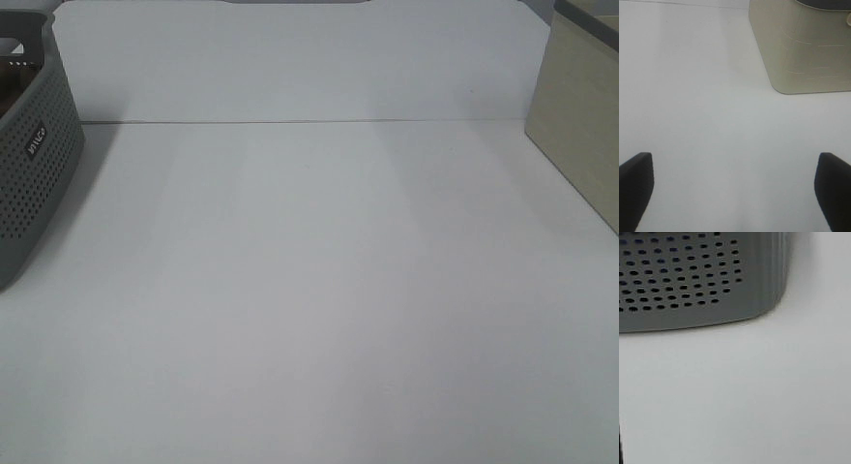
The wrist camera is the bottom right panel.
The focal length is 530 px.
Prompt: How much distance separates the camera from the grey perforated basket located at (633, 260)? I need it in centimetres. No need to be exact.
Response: Roughly 38 centimetres.

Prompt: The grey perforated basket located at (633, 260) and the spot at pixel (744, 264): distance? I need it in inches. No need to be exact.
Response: Roughly 3 inches.

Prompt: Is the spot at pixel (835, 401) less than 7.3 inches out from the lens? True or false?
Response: False.

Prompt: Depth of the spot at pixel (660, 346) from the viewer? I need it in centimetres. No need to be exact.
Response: Roughly 45 centimetres.

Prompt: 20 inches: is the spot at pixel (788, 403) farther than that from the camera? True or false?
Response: False.

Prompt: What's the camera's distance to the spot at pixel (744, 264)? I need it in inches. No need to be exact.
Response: Roughly 16 inches.

